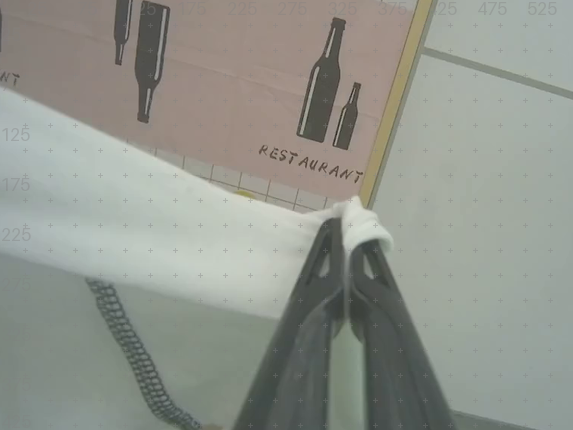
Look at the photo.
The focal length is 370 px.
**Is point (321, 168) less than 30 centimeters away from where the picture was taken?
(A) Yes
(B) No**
(B)

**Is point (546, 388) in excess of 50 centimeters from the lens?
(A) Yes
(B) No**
(A)

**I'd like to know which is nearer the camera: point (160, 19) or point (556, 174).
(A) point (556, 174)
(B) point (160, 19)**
(B)

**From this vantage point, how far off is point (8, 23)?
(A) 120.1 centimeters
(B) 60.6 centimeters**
(B)

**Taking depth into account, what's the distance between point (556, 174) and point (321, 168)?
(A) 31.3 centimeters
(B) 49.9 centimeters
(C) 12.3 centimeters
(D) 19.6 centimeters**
(B)

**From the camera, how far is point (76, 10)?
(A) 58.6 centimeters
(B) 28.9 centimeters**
(A)

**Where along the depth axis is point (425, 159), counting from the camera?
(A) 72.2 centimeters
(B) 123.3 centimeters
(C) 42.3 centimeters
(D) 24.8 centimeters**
(A)

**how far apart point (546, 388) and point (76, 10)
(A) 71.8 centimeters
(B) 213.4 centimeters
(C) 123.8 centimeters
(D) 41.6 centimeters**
(C)

